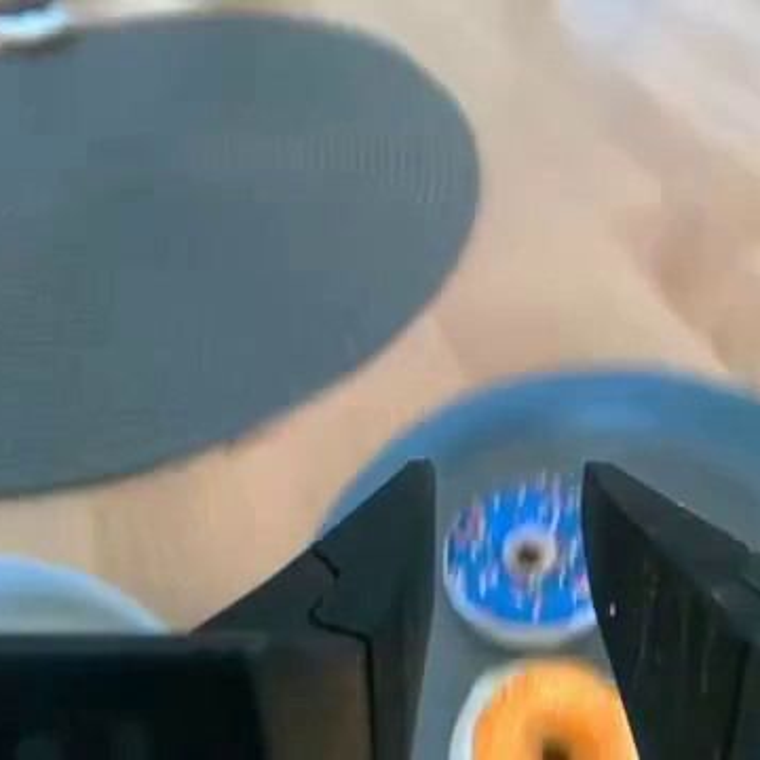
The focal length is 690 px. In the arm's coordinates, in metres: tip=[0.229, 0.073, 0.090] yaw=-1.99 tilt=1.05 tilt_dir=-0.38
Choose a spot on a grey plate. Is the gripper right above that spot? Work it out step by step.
Grey plate: at (737, 461)
Going straight down, the gripper lands at: (520, 664)
Error right in the picture: about 0.078 m
Error up in the picture: about 0.072 m
Picture right, in the arm's axes = (cos(yaw), sin(yaw)) = (cos(-1.99), sin(-1.99)) = (-0.407, -0.913)
Picture up, in the arm's axes = (-sin(yaw), cos(yaw)) = (0.913, -0.407)
Move = error right * picture right + error up * picture up = 0.078 * (-0.407, -0.913) + 0.072 * (0.913, -0.407) = (0.034, -0.101) m
New position = tip + move = (0.229, 0.073) + (0.034, -0.101) = (0.263, -0.028) m
Length of the move = sqrt(0.034^2 + (-0.101)^2) = 0.107 m
Lined up (within 0.02 m)? 0.107 >= 0.02, so no
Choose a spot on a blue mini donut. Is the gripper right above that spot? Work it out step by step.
Blue mini donut: at (516, 581)
Going straight down, the gripper lands at: (520, 664)
Error right in the picture: about 0.000 m
Error up in the picture: about 0.024 m
Picture right, in the arm's axes = (cos(yaw), sin(yaw)) = (cos(-1.99), sin(-1.99)) = (-0.407, -0.913)
Picture up, in the arm's axes = (-sin(yaw), cos(yaw)) = (0.913, -0.407)
Move = error right * picture right + error up * picture up = 0.000 * (-0.407, -0.913) + 0.024 * (0.913, -0.407) = (0.022, -0.010) m
New position = tip + move = (0.229, 0.073) + (0.022, -0.010) = (0.251, 0.063) m
Length of the move = sqrt(0.022^2 + (-0.010)^2) = 0.024 m
Lined up (within 0.02 m)? 0.024 >= 0.02, so no
